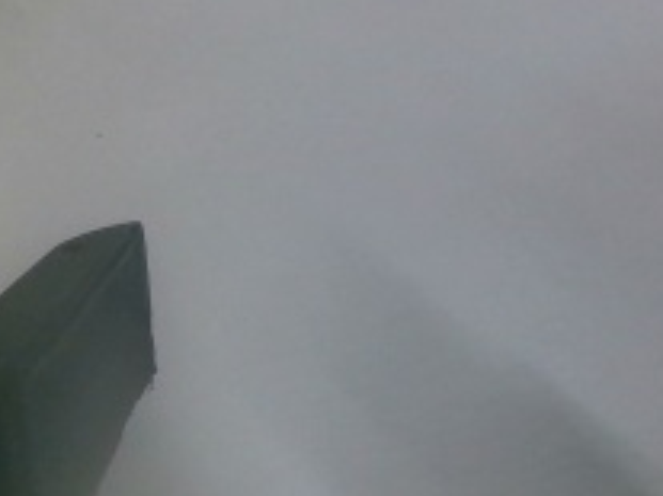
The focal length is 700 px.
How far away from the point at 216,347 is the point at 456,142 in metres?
0.079

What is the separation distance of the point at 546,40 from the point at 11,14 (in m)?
0.183

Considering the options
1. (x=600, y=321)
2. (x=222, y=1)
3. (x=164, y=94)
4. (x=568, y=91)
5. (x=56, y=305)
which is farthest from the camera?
(x=222, y=1)

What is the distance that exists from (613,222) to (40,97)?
0.561 ft

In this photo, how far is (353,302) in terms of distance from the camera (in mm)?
158

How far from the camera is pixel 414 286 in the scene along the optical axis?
0.157 metres

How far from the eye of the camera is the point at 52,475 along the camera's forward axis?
72 mm

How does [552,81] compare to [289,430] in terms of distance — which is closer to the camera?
[289,430]

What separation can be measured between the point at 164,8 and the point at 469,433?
17.1 centimetres

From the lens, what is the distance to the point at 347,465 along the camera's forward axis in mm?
140

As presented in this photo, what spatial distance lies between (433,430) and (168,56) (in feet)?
0.467

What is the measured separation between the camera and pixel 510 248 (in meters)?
0.157

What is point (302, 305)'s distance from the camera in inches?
6.32

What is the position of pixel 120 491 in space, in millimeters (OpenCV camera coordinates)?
(-43, 50, 146)

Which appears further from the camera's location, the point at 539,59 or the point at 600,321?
the point at 539,59

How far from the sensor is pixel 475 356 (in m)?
0.145

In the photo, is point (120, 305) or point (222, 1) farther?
point (222, 1)

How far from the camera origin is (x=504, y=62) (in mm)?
192

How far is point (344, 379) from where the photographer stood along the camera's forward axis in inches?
5.86

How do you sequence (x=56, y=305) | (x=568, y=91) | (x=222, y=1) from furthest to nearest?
(x=222, y=1) > (x=568, y=91) > (x=56, y=305)

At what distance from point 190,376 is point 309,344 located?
2.7 cm

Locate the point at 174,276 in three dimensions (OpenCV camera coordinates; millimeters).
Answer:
(-38, 7, 171)

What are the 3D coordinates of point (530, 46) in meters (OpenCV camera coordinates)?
(0.057, -0.058, 0.194)
